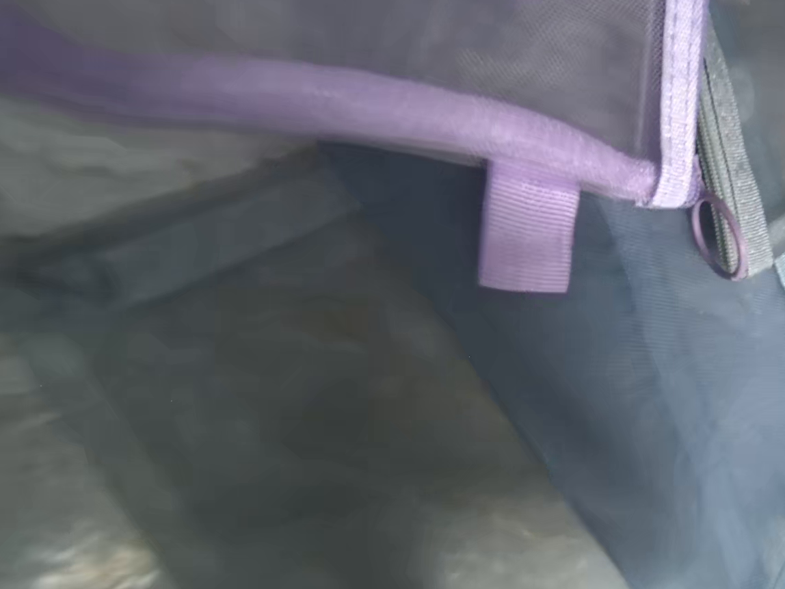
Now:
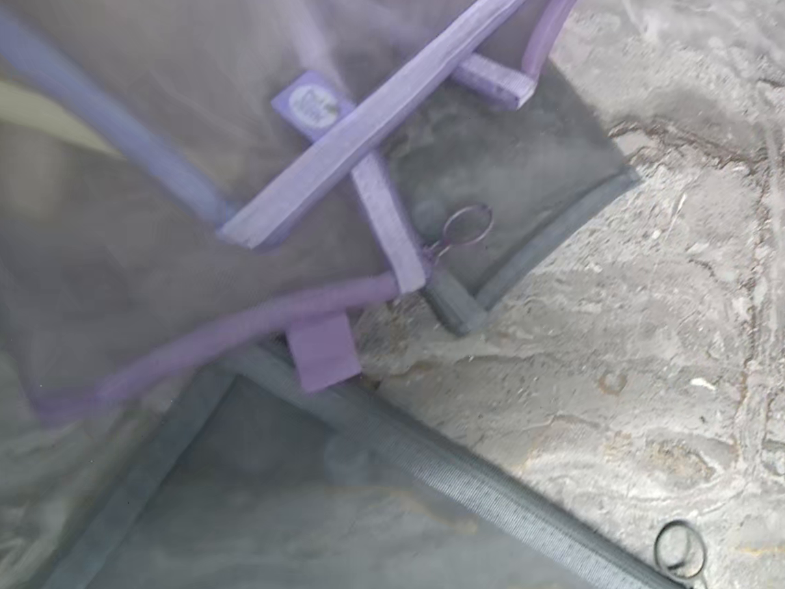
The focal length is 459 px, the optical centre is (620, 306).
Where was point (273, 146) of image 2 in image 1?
out of view
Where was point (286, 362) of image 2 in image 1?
[477, 216]
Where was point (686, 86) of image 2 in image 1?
out of view
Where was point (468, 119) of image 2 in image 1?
out of view
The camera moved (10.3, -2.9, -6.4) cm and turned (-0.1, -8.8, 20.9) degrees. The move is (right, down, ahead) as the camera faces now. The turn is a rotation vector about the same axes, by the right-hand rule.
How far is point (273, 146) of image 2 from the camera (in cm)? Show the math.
In image 1: out of view, so can't triangulate
Depth by eye: about 16.7 cm
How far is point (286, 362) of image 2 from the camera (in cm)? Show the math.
In image 1: (477, 216)
Lens distortion: small
With the camera's turn undone = (477, 216) rotated by (0.1, 8.8, -20.9) degrees = (528, 261)
Parallax in x = 528 - 286 = 242 px
Pixels from centre = 528 - 620 = -92 px
Depth = (focal length * move right - pixels from centre * move ahead) / parallax = (459 * 10.3 - (-92) * (-6.4)) / 242 = (4727.7 - 588.8) / 242 = 4138.9 / 242 = 17.1 cm
